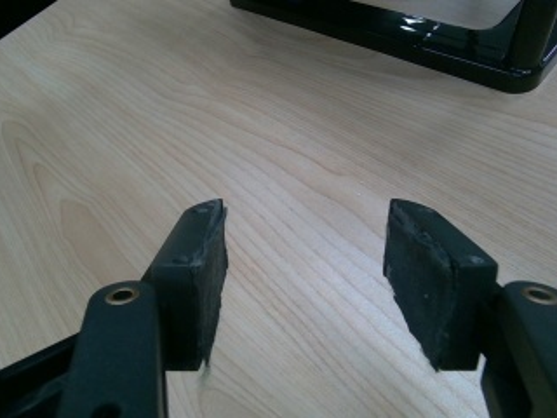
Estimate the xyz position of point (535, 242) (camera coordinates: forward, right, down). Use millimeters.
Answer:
(169, 115, 15)

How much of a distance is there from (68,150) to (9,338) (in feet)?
0.475

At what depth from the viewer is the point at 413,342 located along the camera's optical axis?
0.525 feet

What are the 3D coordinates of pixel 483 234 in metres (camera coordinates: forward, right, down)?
(0.177, 0.096, 0.012)

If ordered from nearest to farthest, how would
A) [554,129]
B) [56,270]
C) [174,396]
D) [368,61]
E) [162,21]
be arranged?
[174,396] → [554,129] → [56,270] → [368,61] → [162,21]

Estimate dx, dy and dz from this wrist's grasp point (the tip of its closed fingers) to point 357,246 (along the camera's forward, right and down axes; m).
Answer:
(0.077, 0.032, 0.010)

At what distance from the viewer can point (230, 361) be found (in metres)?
0.175

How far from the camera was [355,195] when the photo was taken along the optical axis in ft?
0.674

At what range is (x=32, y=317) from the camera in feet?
0.717

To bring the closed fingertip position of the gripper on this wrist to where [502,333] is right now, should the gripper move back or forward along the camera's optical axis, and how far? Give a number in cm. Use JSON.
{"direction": "back", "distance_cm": 4.5}

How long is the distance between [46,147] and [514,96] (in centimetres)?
33.6

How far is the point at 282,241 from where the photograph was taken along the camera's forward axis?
7.96 inches

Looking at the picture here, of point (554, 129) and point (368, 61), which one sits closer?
point (554, 129)

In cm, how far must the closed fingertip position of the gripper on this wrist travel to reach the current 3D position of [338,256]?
8.2

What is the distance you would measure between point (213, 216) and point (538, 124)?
0.193 metres

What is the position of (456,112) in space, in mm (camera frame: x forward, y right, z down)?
(218, 103, -56)

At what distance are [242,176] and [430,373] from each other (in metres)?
0.145

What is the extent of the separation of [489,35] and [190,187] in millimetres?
204

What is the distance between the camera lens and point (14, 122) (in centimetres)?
33.8

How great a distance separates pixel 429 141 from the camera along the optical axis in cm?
21.2

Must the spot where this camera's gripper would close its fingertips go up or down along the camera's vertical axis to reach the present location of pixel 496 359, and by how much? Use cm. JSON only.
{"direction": "down", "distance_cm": 1.9}

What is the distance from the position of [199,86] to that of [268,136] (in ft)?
0.292

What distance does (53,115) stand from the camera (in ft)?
1.075

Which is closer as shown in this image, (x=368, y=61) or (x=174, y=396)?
(x=174, y=396)

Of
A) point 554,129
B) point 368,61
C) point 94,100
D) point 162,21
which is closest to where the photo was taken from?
point 554,129

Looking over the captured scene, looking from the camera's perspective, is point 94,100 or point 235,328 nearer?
point 235,328

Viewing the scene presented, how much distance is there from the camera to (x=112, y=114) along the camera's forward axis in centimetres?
30.5
